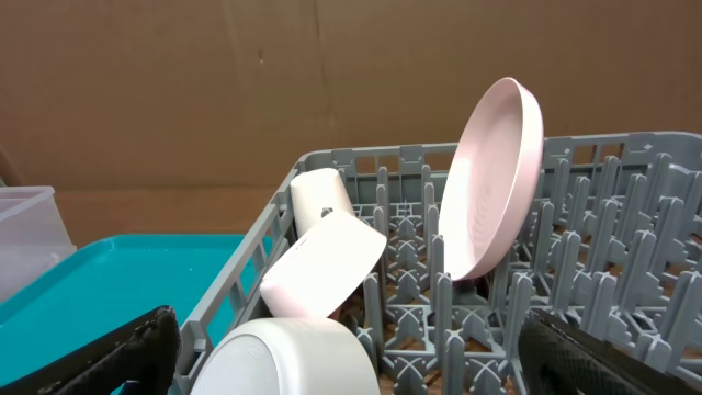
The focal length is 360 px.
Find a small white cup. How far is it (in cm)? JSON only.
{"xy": [318, 190], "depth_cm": 38.1}
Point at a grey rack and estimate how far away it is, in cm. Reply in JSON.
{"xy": [627, 267], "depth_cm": 28.4}
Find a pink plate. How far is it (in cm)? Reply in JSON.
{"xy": [496, 165], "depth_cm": 34.2}
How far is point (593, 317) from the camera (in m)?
0.249
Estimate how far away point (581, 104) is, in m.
0.522
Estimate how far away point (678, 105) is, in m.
0.501
